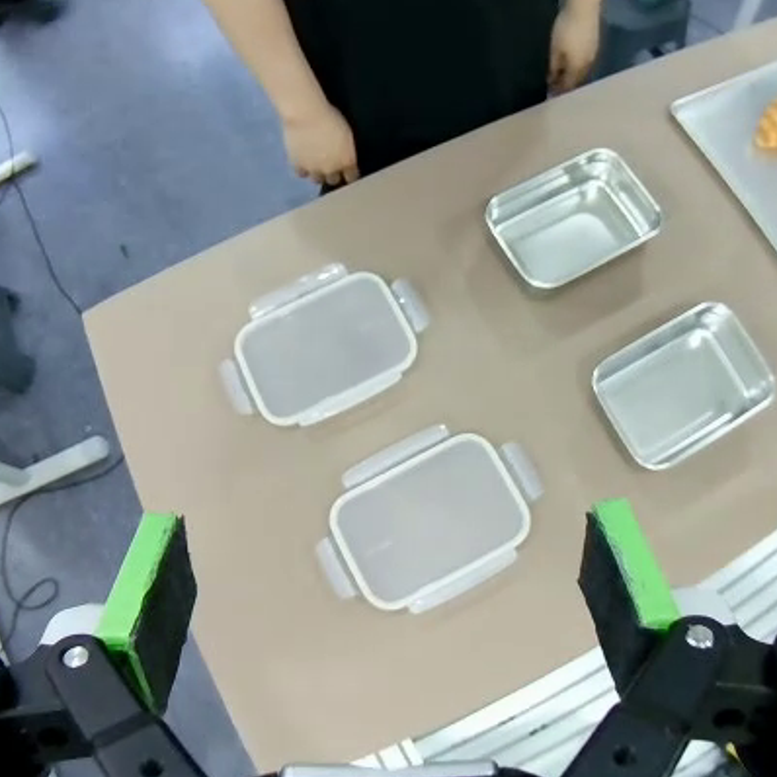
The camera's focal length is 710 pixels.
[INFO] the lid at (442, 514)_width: 0.191 meters
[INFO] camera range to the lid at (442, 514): 0.710 meters
